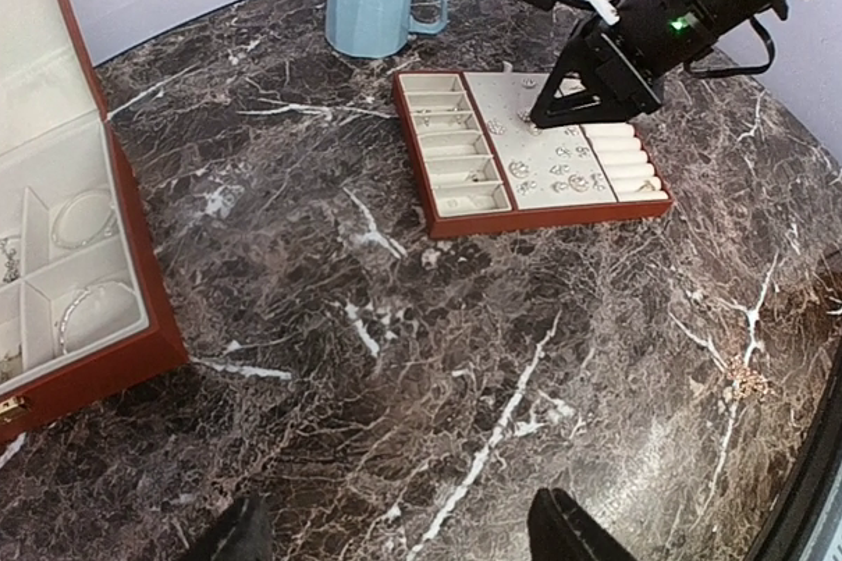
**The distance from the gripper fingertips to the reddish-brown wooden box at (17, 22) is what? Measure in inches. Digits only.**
13.9

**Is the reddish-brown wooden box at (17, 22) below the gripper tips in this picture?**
no

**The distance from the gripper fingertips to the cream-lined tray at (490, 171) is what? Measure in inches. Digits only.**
11.2

